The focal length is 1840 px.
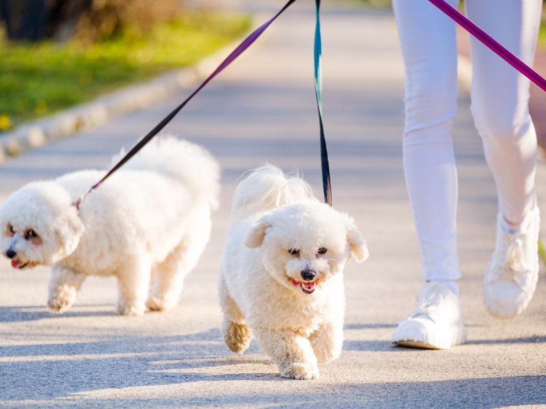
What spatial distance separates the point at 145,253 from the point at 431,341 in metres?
1.56

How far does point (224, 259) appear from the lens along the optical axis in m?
6.93

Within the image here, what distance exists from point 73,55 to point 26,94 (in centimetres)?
990

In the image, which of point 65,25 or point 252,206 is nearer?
point 252,206

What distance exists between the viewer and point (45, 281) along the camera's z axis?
9.33 meters

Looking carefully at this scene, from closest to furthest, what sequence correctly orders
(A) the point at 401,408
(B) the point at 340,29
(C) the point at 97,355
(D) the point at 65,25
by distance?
(A) the point at 401,408 → (C) the point at 97,355 → (D) the point at 65,25 → (B) the point at 340,29

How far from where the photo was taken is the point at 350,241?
20.4 feet

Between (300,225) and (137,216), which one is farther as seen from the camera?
(137,216)

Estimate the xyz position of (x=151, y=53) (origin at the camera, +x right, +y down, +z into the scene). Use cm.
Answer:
(-244, -304, 3697)

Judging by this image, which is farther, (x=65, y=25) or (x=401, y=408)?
(x=65, y=25)

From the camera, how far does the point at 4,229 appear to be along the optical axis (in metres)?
7.73

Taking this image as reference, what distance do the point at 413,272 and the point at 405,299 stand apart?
1.08 metres

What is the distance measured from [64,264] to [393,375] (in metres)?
1.98

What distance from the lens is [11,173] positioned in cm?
1436

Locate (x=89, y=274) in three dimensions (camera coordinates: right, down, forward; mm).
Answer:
(-817, 313, 8175)

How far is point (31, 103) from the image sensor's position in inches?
808

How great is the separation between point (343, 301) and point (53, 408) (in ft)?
4.54

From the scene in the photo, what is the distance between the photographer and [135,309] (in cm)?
817

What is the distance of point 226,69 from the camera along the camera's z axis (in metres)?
33.8

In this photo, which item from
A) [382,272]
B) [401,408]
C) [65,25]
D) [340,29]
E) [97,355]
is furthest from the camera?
[340,29]

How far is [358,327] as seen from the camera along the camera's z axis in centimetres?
798

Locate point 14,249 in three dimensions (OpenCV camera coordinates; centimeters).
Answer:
(-107, 19, 763)

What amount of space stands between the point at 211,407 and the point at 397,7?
226cm
